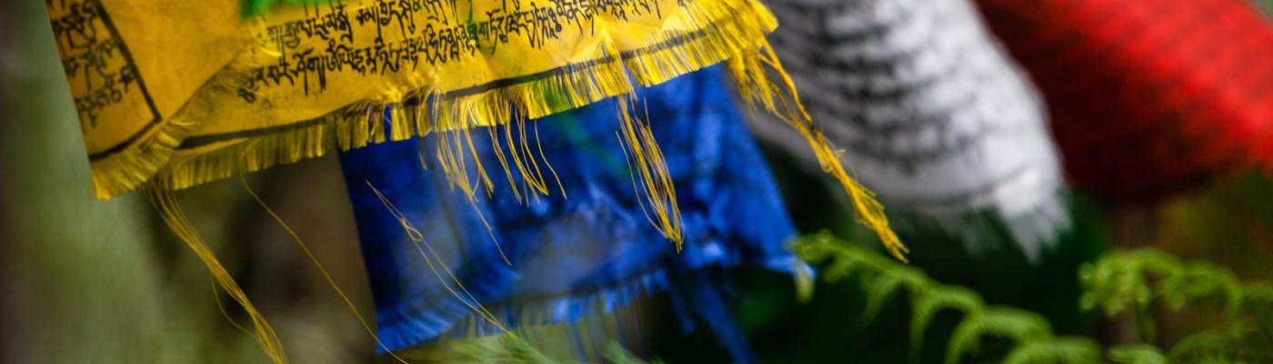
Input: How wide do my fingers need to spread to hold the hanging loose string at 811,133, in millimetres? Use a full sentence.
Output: The real width of the hanging loose string at 811,133 is roughly 6 millimetres.
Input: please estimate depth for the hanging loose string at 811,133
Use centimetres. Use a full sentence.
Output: The hanging loose string at 811,133 appears at a camera distance of 42.5 centimetres.
